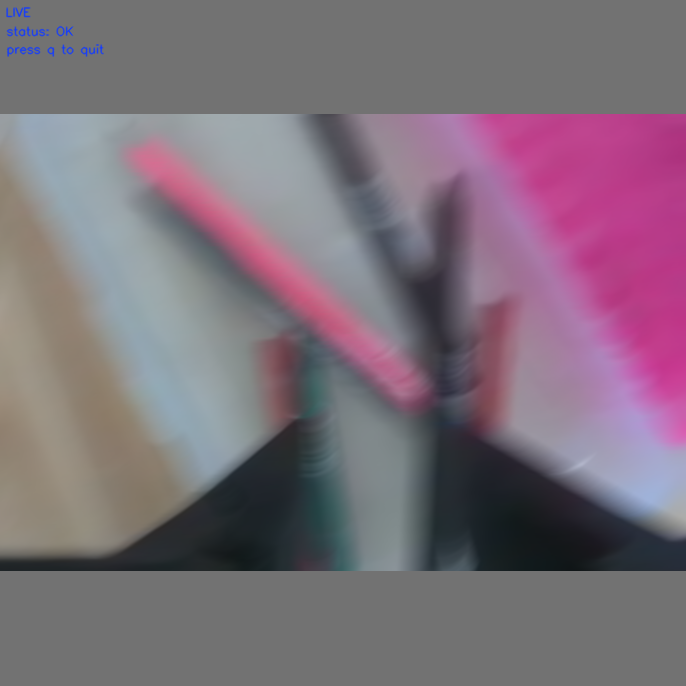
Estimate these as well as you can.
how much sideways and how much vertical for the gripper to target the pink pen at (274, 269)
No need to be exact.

Left by 29 millimeters; up by 8 millimeters

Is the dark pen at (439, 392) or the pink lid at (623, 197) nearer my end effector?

The dark pen

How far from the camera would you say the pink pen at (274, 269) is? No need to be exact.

Around 204 millimeters

